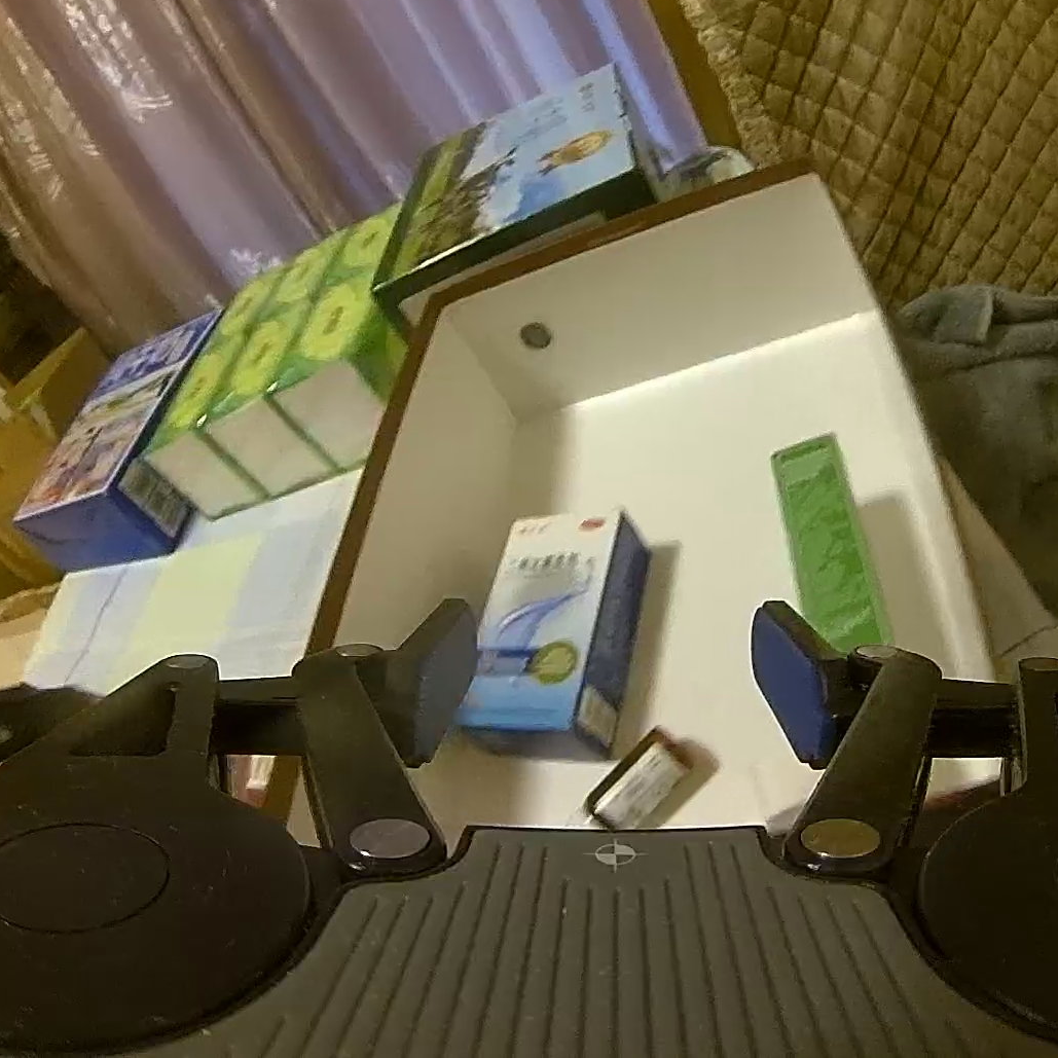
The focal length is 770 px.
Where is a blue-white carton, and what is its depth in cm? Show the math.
Position in the image: (557, 632)
Edge pixels: (485, 608), (634, 643)
Apparent size = √((634 - 485)² + (643 - 608)²) = 153 px
Actual size ≈ 7.4 cm
Depth = focal length · actual size / apparent size = 770 · 7.4 / 153 = 37.2 cm
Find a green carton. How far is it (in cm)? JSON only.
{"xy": [828, 535], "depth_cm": 29.6}
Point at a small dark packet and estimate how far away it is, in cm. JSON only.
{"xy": [648, 781], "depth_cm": 29.0}
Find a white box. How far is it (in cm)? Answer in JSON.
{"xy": [452, 441], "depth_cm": 43.9}
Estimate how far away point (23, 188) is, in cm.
151.6
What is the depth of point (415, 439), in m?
0.401
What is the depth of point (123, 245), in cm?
163.9
